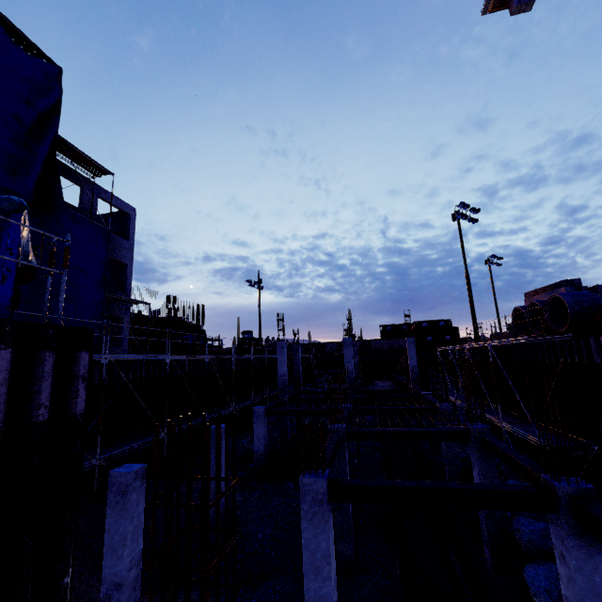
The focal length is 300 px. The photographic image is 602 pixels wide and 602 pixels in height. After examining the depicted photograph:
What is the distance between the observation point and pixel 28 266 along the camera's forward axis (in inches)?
179

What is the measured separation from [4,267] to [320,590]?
26.6 ft

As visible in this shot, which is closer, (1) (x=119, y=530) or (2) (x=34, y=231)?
(1) (x=119, y=530)

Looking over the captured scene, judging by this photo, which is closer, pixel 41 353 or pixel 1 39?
pixel 41 353

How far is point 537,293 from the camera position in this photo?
20.8 metres

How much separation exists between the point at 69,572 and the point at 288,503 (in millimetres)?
11504

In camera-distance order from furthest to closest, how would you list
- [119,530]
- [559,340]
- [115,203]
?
[115,203] > [559,340] > [119,530]

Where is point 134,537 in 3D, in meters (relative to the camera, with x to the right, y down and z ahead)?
(-4.19, 5.94, 7.56)

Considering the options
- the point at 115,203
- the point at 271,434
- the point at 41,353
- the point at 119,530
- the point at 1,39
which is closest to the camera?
the point at 41,353

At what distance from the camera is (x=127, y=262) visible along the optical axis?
2256 centimetres

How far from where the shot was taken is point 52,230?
1541 centimetres

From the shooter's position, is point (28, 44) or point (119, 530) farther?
point (28, 44)

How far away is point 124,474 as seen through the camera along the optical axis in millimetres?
7609

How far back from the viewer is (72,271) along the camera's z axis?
53.6 ft

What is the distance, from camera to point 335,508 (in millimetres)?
10945

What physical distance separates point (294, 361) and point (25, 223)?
24.1 meters

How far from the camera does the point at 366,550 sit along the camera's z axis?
11320 millimetres

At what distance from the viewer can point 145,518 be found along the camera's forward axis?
40.1 feet

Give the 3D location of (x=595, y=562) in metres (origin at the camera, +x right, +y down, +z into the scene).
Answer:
(5.26, 4.66, 5.37)

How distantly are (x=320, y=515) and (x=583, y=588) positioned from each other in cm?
476

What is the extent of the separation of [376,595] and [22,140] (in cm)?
2327

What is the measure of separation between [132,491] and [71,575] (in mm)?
3932

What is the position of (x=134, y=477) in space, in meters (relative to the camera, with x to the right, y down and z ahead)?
(-4.29, 4.53, 7.73)
